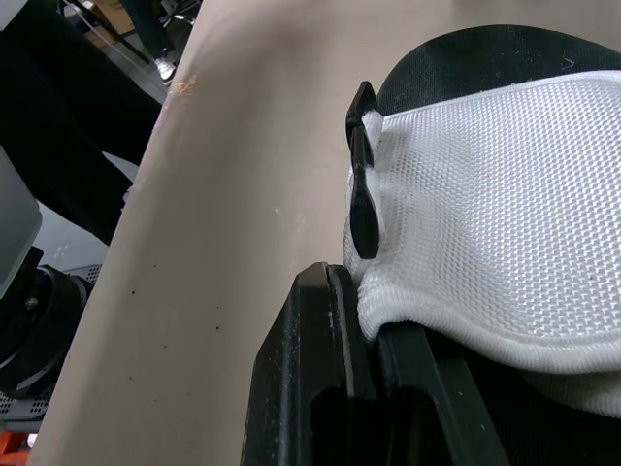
The distance from the camera to the surface at (467, 339) is 6.4 cm.
The surface at (516, 134) lies at roughly 9.9 cm from the camera.
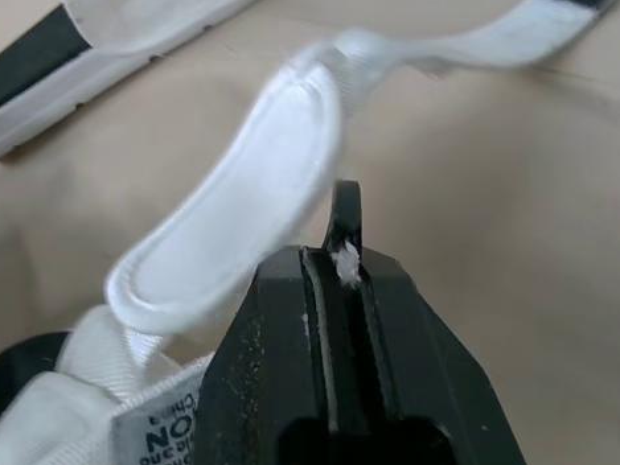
The distance from the camera to the surface at (19, 124) is 26.2 cm.
The surface at (175, 229) lies at roughly 13.5 cm from the camera.
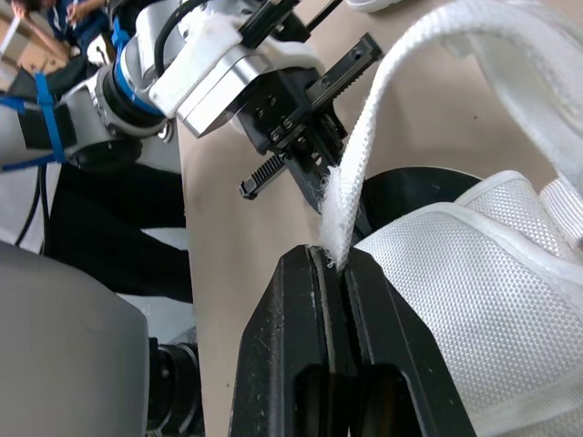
The distance from the camera to the surface at (317, 88) is 17.0 cm.
The surface at (424, 341) lies at roughly 6.1 cm from the camera.
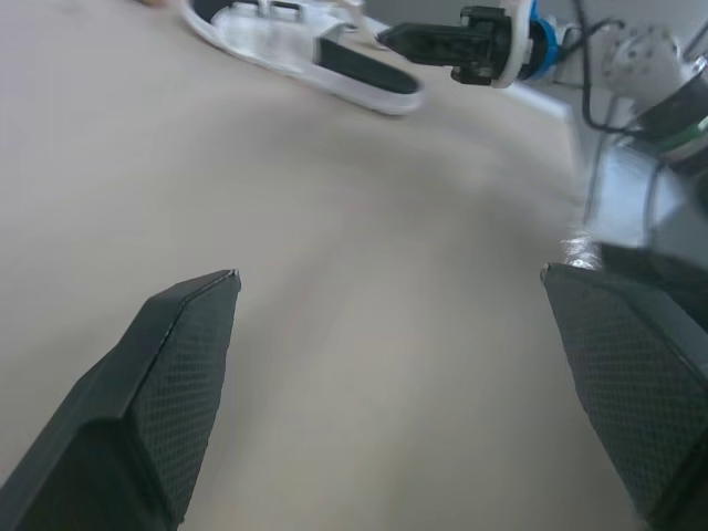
The distance from the camera to the surface at (667, 61) is 31.2 cm.
The surface at (220, 333) lies at roughly 8.8 cm from the camera.
